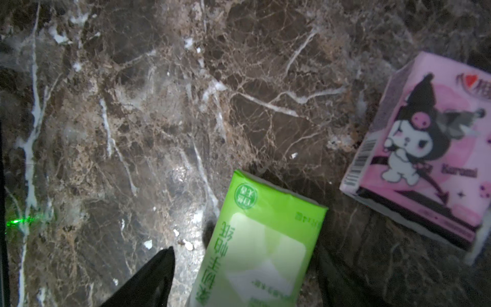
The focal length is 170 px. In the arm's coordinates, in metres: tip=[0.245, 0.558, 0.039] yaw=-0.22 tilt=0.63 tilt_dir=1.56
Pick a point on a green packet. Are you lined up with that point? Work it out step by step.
Green packet: at (259, 250)
Spot straight below the gripper: (244, 256)
Offset right in the image ≈ 0.009 m
Offset up in the image ≈ 0.006 m
Image right, in the arm's axes = (cos(yaw), sin(yaw)) = (cos(-0.22), sin(-0.22)) = (0.976, -0.218)
Image up, in the arm's axes = (-sin(yaw), cos(yaw)) = (0.218, 0.976)
Move = offset right × image right + offset up × image up = 0.009 × (0.976, -0.218) + 0.006 × (0.218, 0.976) = (0.010, 0.004) m
New position = tip + move = (0.245, 0.558) + (0.010, 0.004) = (0.255, 0.562) m
Distance to move = √(0.010² + 0.004²) = 0.011 m
Lined up (within 0.02 m)? 0.011 < 0.02, so yes
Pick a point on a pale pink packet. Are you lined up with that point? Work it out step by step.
Pale pink packet: at (418, 174)
Spot straight below the gripper: (244, 256)
Offset right in the image ≈ 0.080 m
Offset up in the image ≈ 0.040 m
Image right, in the arm's axes = (cos(yaw), sin(yaw)) = (cos(-0.22), sin(-0.22)) = (0.976, -0.218)
Image up, in the arm's axes = (-sin(yaw), cos(yaw)) = (0.218, 0.976)
Move = offset right × image right + offset up × image up = 0.080 × (0.976, -0.218) + 0.040 × (0.218, 0.976) = (0.087, 0.022) m
New position = tip + move = (0.245, 0.558) + (0.087, 0.022) = (0.332, 0.580) m
Distance to move = √(0.087² + 0.022²) = 0.090 m
Lined up (within 0.02 m)? 0.090 ≥ 0.02, so no
